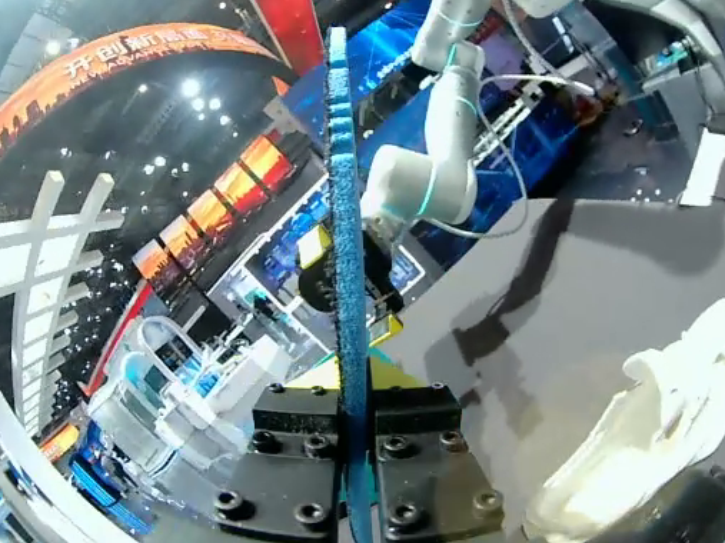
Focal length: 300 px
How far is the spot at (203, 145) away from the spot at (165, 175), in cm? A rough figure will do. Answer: 97 centimetres.
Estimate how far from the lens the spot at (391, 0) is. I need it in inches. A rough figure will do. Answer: 159 inches.
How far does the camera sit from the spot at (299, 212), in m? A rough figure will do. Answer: 5.68 metres.
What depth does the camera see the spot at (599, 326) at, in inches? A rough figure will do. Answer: 13 inches.
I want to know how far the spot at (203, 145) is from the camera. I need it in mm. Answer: 4845 millimetres.
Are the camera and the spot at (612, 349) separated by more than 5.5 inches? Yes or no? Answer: Yes.
